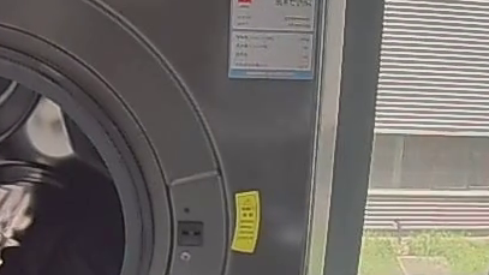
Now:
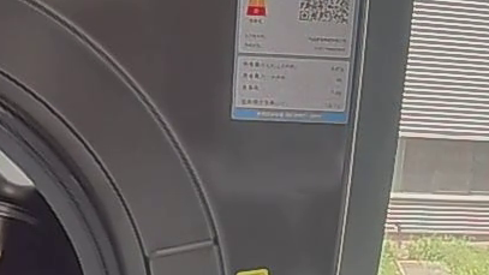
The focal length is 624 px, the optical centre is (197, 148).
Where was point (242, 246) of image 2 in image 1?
[239, 179]
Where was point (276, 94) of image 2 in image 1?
[261, 58]
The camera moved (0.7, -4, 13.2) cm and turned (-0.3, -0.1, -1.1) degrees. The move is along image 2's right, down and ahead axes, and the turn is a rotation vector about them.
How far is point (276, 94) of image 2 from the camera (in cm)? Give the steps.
Same point in image 1: (261, 58)
Lens distortion: small
Corrected for the turn = (261, 58) rotated by (0.3, 0.1, 1.1) degrees = (264, 56)
Shift in y = 56 - 94 = -38 px
Pixels from centre = 56 - 148 = -92 px
Depth = (focal length × move down - pixels from centre × move ahead) / shift = (624 × (-4) - (-92) × 13.2) / (-38) = (-2496 - (-1214.4)) / (-38) = -1281.6 / (-38) = 33.7 cm
